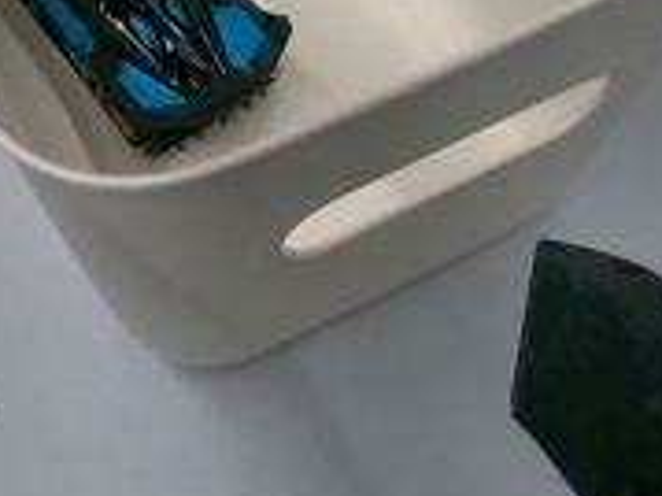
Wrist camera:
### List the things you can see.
I can see a pale bin with a slot handle, a black and blue object inside it, a plain greyish surface, and a dark angular piece at the right edge that is probably part of the gripper.

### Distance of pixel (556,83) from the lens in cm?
18.1 cm

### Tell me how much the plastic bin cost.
I can't tell what the bin cost from a photo.

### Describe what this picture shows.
A close, slightly blurry view shows a pale bin with rounded corners on a plain greyish surface, holding a black and blue object, with a dark piece that is probably a gripper finger at the lower right.

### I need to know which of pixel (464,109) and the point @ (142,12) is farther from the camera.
the point @ (142,12)

